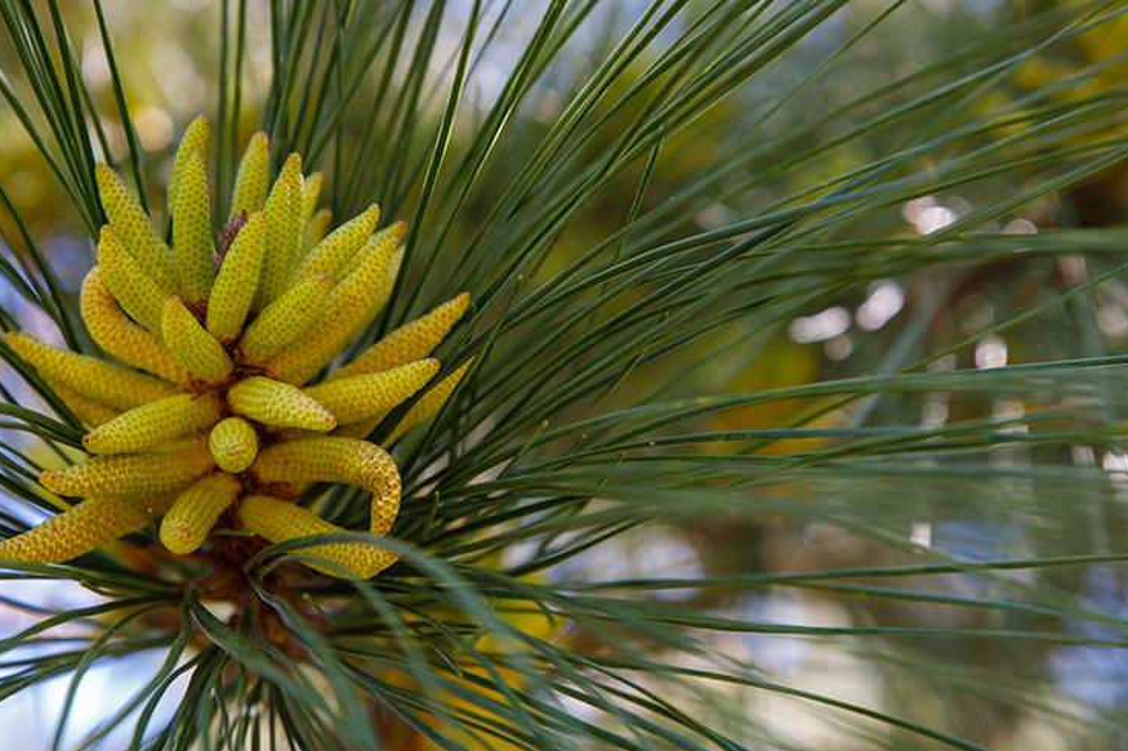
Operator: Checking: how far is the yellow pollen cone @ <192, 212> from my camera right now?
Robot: About 0.305 metres.
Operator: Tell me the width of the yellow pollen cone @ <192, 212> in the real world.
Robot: About 0.007 metres.
